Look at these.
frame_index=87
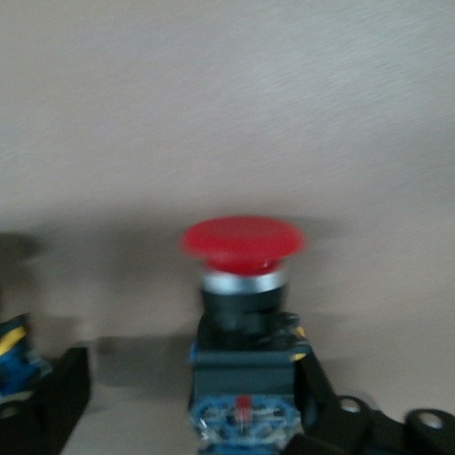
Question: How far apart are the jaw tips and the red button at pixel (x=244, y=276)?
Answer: 64 millimetres.

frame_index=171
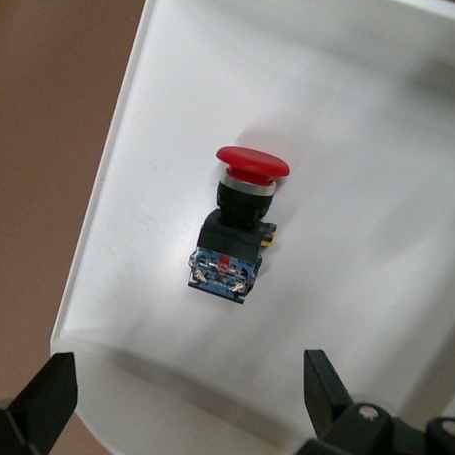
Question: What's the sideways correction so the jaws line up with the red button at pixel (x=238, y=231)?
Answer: Right: 24 millimetres.

